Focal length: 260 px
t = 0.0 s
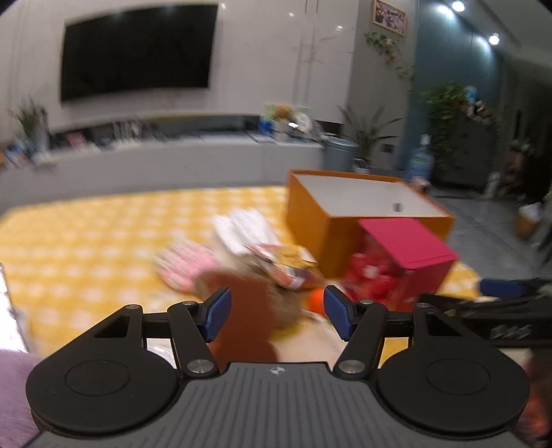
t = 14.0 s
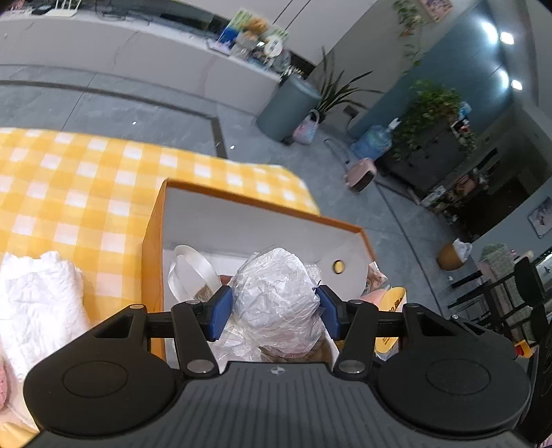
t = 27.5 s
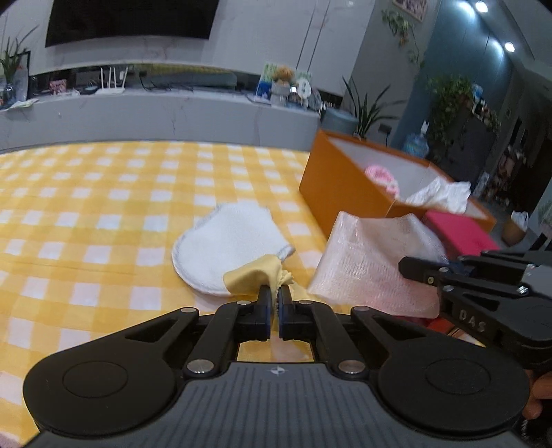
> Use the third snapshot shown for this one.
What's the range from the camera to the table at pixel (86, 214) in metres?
0.26 m
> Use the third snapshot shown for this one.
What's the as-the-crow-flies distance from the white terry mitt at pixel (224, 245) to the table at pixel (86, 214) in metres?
0.19 m
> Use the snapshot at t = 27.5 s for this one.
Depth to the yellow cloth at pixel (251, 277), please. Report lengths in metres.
0.15 m
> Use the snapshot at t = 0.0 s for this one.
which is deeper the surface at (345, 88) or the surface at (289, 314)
the surface at (345, 88)
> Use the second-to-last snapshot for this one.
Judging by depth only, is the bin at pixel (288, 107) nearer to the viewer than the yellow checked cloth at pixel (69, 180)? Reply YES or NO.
NO
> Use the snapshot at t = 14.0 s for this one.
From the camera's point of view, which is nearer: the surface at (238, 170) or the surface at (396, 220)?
the surface at (238, 170)
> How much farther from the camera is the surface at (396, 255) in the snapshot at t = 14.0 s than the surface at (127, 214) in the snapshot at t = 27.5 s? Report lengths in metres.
1.34 m
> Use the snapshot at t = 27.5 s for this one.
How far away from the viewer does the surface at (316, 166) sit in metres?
0.40 m
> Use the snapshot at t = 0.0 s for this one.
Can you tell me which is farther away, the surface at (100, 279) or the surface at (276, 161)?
the surface at (276, 161)
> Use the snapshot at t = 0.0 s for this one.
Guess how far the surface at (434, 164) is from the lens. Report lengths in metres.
2.38 m
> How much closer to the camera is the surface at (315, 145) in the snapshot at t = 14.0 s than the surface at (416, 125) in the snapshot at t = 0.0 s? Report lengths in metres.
0.34 m
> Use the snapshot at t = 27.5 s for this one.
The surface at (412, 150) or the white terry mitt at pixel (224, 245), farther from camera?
the surface at (412, 150)
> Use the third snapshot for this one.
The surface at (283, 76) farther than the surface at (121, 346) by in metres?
1.55 m
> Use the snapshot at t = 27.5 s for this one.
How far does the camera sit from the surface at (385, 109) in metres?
2.08 m
